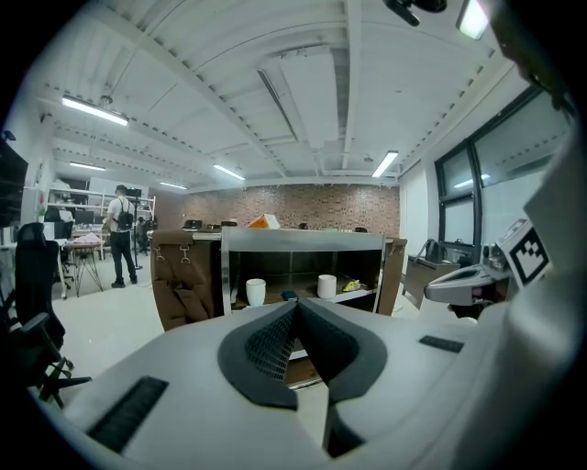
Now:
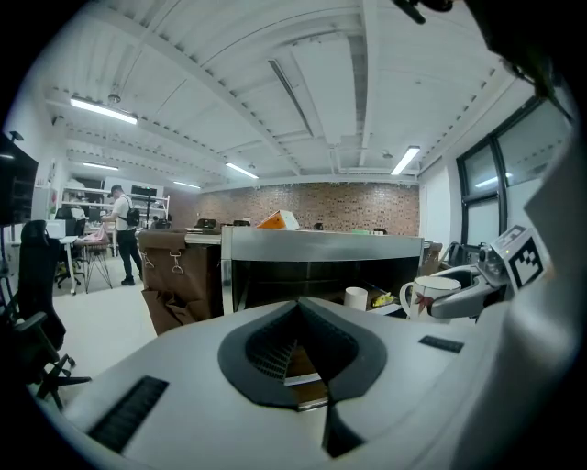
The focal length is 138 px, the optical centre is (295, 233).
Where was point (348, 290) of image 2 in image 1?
[320, 276]
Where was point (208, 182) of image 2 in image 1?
[194, 182]
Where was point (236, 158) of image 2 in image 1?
[223, 160]
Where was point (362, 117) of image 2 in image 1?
[344, 123]
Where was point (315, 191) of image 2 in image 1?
[300, 192]
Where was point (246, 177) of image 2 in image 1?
[232, 178]
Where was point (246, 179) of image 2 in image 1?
[232, 180]
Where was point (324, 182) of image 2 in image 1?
[308, 183]
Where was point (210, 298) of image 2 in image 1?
[211, 283]
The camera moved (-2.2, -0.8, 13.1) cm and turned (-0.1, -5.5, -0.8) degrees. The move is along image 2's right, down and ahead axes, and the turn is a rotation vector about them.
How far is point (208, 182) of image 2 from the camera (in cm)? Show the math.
In image 1: (194, 182)
Lens distortion: too large to triangulate
Estimated depth ≈ 424.2 cm
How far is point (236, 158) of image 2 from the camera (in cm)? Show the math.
In image 1: (223, 160)
Lens distortion: too large to triangulate
Estimated depth ≈ 329.6 cm
